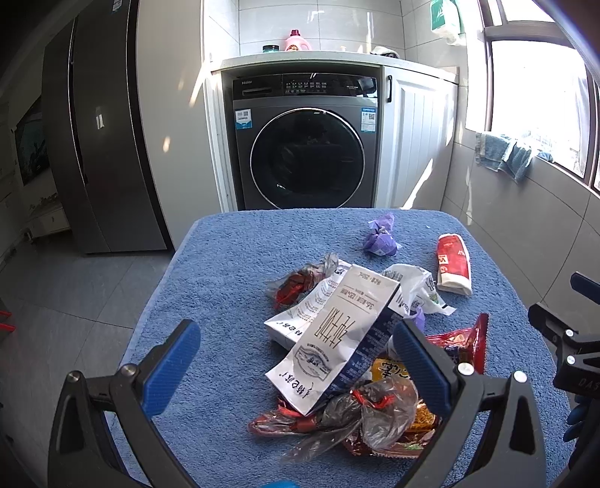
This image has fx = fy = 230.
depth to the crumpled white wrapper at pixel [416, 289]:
8 inches
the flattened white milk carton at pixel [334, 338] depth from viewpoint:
7 inches
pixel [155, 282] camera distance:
41 inches
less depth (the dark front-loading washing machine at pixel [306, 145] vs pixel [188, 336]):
pixel [188, 336]
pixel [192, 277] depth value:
13 inches
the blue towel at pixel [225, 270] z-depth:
13 inches
